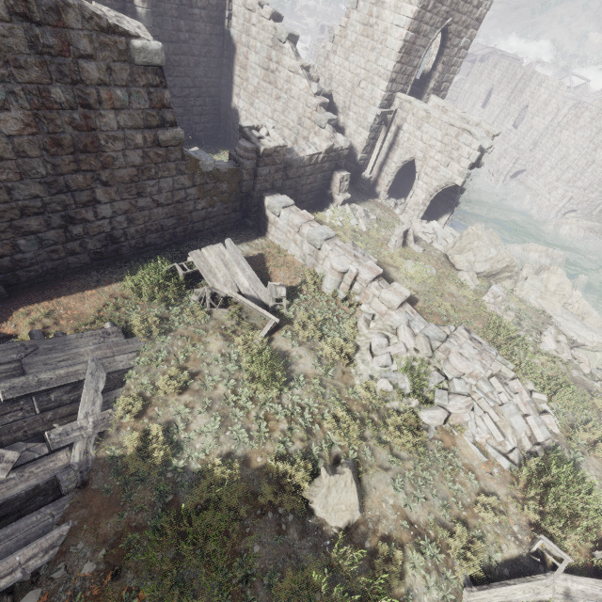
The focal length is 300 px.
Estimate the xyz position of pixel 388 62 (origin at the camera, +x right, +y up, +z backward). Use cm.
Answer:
(451, 1222, -1543)

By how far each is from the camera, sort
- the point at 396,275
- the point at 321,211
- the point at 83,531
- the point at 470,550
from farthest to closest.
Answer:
1. the point at 321,211
2. the point at 396,275
3. the point at 470,550
4. the point at 83,531

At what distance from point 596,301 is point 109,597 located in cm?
2919

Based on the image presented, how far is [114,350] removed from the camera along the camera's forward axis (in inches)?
287

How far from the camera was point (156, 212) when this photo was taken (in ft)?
32.2

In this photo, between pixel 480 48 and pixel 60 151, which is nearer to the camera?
pixel 60 151

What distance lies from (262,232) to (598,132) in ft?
126

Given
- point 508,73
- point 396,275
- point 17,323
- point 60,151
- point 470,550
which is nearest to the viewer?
point 470,550

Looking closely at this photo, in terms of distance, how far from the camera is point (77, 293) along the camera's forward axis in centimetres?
862

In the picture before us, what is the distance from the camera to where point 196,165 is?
9625 mm

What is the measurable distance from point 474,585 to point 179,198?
12.2 m

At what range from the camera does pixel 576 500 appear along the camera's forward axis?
6.54 metres

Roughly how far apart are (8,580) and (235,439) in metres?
3.73

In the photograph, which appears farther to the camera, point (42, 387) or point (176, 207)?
point (176, 207)

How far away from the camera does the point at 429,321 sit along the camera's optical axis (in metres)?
10.8

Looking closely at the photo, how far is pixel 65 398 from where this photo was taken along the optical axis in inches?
242

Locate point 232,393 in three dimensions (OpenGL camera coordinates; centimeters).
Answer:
(-168, -228, -739)

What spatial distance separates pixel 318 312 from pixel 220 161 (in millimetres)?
6481

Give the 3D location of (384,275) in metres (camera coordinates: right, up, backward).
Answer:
(3.46, 1.07, -12.50)

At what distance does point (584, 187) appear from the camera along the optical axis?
30938mm

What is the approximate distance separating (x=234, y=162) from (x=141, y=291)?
228 inches

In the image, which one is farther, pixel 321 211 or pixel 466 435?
pixel 321 211

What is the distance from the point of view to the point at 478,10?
16.0 metres
